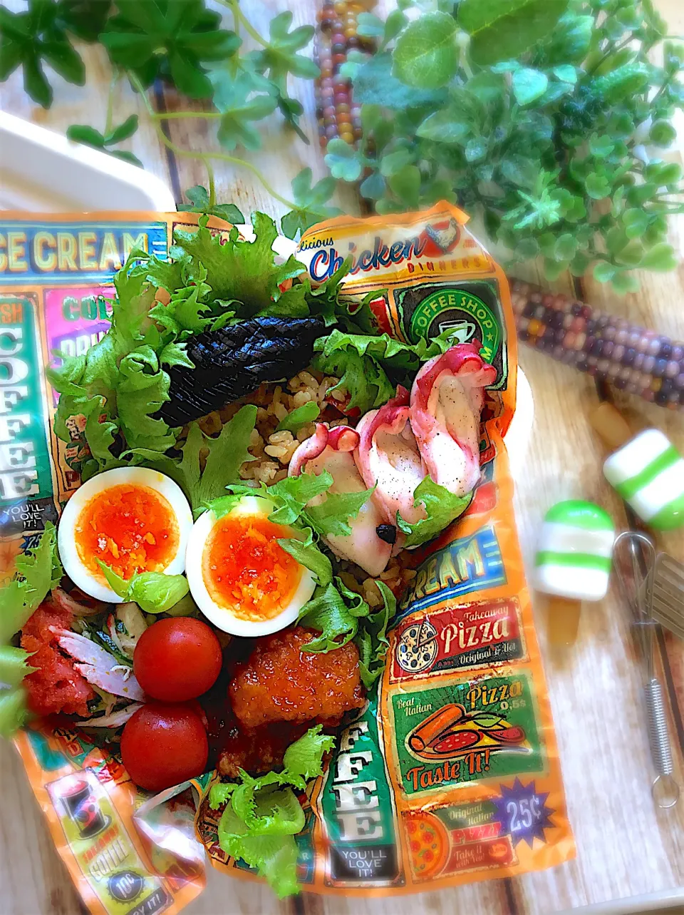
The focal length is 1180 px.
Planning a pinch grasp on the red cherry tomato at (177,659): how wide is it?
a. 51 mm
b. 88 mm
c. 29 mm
c

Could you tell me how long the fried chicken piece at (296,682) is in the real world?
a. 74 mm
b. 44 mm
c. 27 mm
b

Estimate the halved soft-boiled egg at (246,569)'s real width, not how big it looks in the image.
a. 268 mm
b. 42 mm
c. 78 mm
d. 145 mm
b

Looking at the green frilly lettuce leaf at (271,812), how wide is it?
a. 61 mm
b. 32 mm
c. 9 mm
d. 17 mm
b

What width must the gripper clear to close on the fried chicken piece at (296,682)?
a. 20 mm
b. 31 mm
b

